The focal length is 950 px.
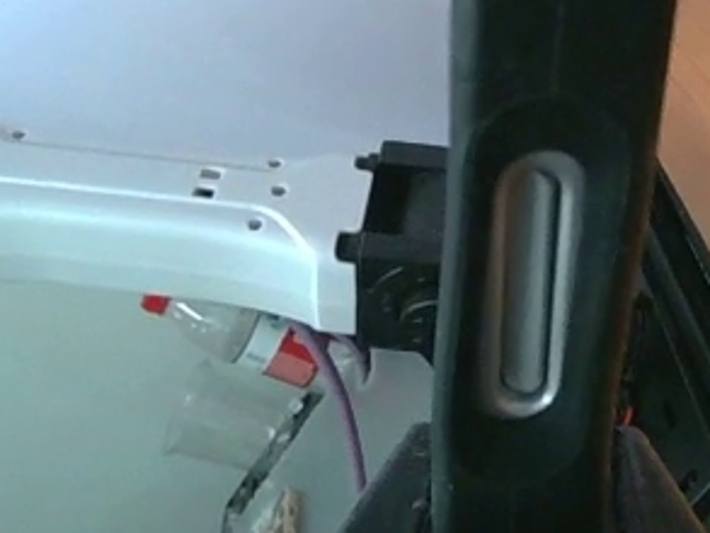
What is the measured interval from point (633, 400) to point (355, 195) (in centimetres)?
15.6

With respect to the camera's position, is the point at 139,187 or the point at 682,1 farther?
the point at 682,1

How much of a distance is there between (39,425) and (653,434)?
2.407ft

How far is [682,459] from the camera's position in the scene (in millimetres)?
381

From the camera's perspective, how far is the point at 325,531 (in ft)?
2.408

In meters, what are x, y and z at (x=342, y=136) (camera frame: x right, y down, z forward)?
(-0.008, -0.100, 0.735)

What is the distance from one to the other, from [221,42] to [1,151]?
30.5 centimetres

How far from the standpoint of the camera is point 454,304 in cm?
6.3

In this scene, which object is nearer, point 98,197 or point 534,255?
point 534,255

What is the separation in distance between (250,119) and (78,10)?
0.141 metres

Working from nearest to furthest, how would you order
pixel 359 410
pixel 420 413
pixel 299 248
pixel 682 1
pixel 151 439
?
pixel 299 248 < pixel 682 1 < pixel 420 413 < pixel 359 410 < pixel 151 439

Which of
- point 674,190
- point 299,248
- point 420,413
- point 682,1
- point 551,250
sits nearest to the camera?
point 551,250

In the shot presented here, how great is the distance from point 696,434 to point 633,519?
1.086ft

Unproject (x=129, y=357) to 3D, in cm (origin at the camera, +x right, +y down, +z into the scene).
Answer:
(-20.4, 8.0, 94.1)

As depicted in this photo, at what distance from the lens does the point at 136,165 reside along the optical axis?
1.343 ft

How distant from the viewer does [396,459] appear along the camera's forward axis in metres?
0.083

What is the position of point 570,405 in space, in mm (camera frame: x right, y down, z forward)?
(15, 9, 64)

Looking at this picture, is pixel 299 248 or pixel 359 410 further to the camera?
pixel 359 410

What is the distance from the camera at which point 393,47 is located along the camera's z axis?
27.14 inches

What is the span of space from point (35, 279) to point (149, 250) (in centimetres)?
5.4

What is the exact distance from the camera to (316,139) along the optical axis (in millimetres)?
737

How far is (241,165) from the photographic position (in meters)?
0.410

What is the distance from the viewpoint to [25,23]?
690 mm
